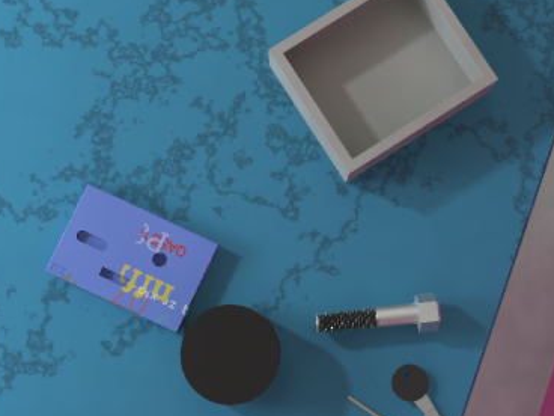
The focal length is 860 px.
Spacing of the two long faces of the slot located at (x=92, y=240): 0.006m
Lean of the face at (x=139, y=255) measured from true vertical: 90°
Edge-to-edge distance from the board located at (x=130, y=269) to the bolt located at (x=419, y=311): 0.066m
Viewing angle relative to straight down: 8°
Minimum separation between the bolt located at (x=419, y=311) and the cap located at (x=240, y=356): 0.022m
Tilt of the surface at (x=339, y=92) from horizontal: 0°
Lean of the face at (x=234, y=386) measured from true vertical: 90°
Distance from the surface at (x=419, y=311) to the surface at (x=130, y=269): 0.162m
